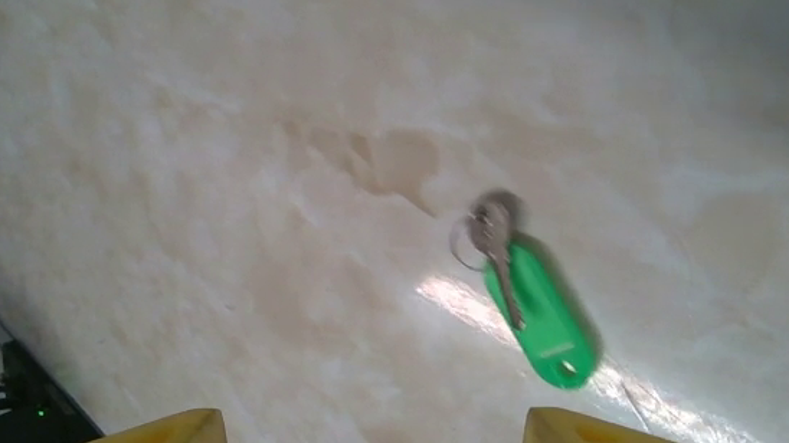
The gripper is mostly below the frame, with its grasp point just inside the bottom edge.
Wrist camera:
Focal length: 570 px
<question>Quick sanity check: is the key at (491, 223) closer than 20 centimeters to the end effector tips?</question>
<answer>Yes.</answer>
